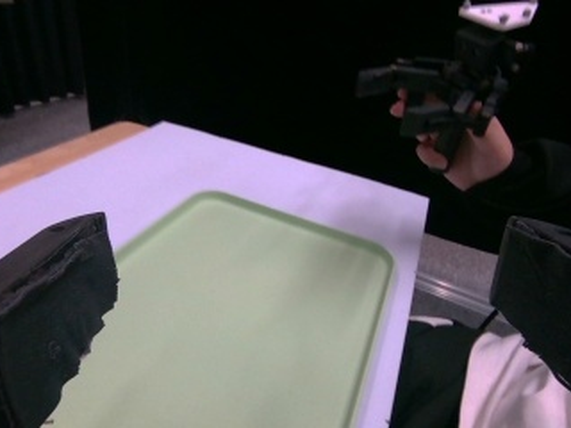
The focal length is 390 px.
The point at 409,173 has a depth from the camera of 1128 mm.
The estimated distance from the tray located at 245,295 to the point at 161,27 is 1090 mm.
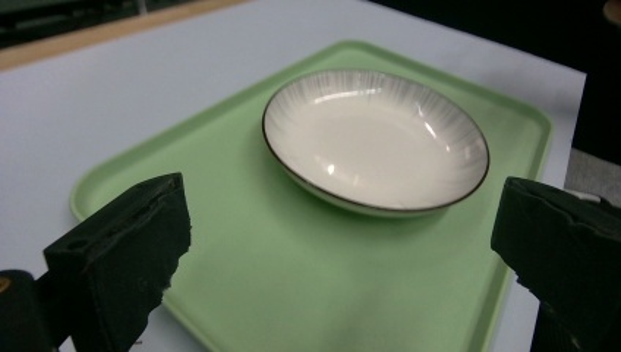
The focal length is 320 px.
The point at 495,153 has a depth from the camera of 303 mm.
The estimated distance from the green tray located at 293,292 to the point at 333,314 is 26 mm.
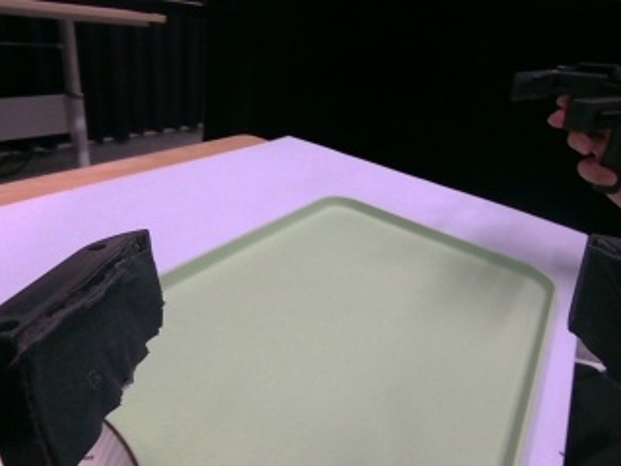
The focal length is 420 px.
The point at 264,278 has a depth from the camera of 364 mm.
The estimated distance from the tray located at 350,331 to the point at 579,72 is 311 mm.
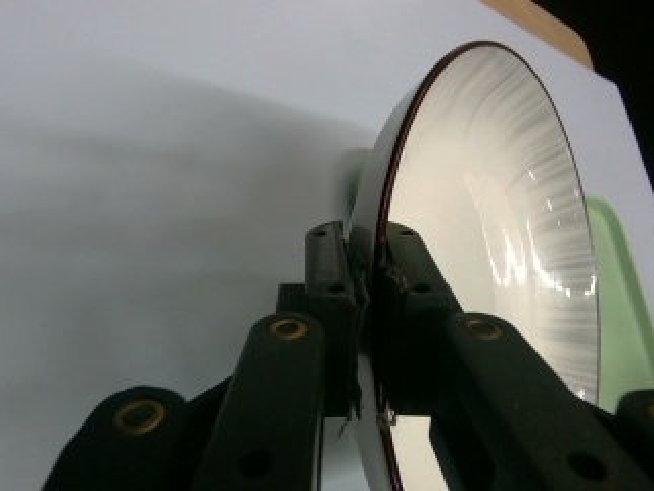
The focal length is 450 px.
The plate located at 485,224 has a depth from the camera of 206 mm.
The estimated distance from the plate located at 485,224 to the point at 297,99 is 133 mm.
